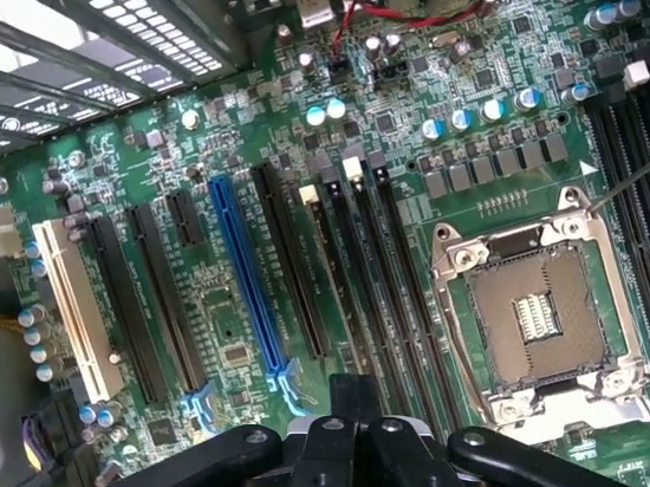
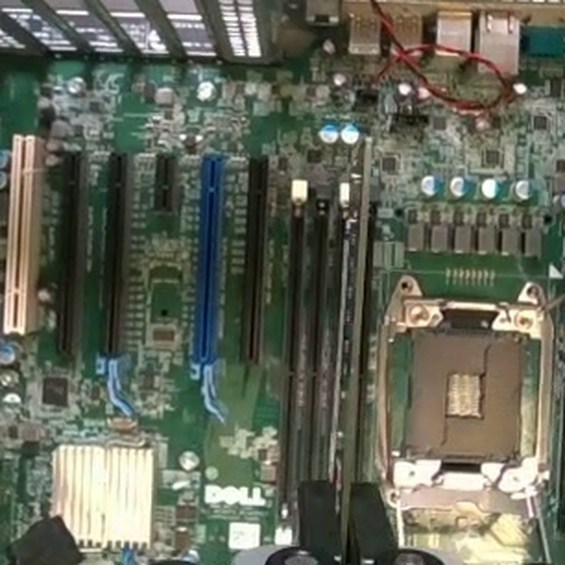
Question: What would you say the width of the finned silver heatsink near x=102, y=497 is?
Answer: 4.3cm

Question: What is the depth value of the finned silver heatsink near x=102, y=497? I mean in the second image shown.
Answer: 31.7cm

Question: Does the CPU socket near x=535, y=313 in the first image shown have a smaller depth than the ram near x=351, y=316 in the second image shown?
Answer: yes

